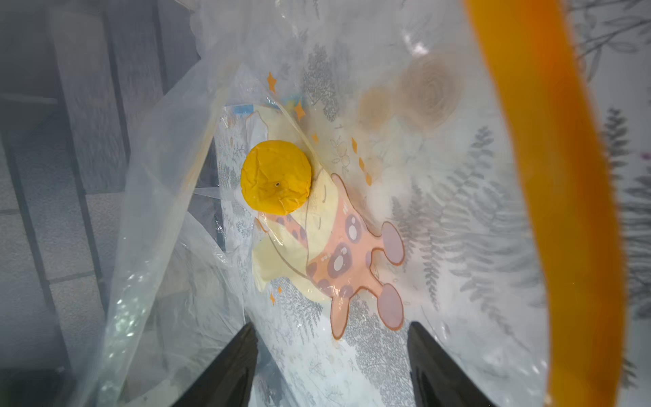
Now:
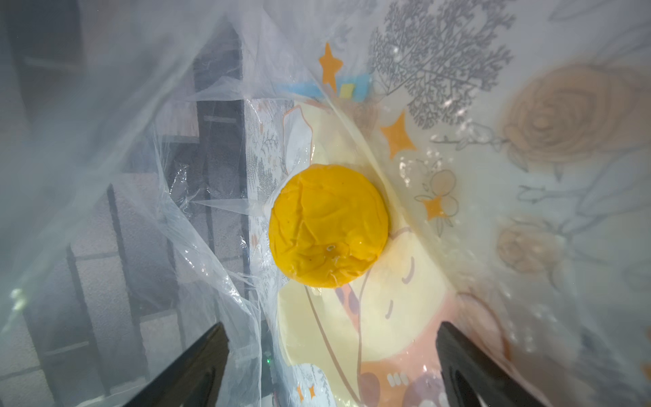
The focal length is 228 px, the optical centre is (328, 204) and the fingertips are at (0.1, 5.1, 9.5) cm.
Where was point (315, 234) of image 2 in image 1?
[267, 175]
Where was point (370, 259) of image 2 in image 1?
[301, 192]
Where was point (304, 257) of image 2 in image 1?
[262, 189]
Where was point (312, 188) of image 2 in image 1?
[263, 151]
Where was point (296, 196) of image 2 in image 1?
[255, 156]
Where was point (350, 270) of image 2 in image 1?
[290, 198]
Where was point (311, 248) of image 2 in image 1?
[266, 183]
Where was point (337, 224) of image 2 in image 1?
[279, 168]
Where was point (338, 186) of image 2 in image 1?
[278, 148]
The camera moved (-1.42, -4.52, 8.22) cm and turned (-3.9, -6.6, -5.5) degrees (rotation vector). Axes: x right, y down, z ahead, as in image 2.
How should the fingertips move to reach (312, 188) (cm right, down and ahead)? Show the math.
In image 1: (263, 151)
Lens distortion: small, but non-square pixels can throw off triangulation
Estimated depth ~ 12.3 cm
Right of the camera = (x - centre x) * depth / focal length = (312 - 328) * 12.3 / 228 = -0.9 cm
Down from the camera = (y - centre y) * depth / focal length = (188 - 204) * 12.3 / 228 = -0.9 cm
Offset = (right, down, depth) - fingertips = (-0.9, -0.9, 12.3) - (0.1, 5.1, 9.5) = (-1.0, -6.0, 2.8) cm
If I closed now, would that point be between the fingertips? no
